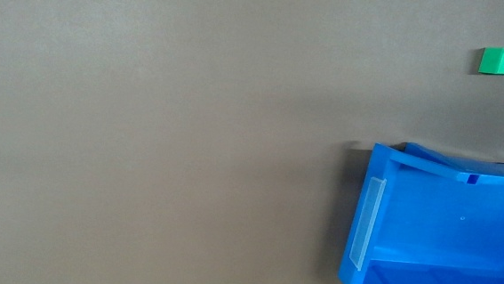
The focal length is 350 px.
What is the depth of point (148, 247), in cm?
61.4
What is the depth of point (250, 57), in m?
0.500
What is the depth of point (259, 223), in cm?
59.7
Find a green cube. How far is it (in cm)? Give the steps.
Location: (491, 59)
Opposite edges: (491, 48), (491, 73)
Span in the image = 73 - 48 = 25 px
True span: about 3.4 cm
Distance from the camera = focal length * true span / span in the image = 350 * 3.4 / 25 = 47.6 cm
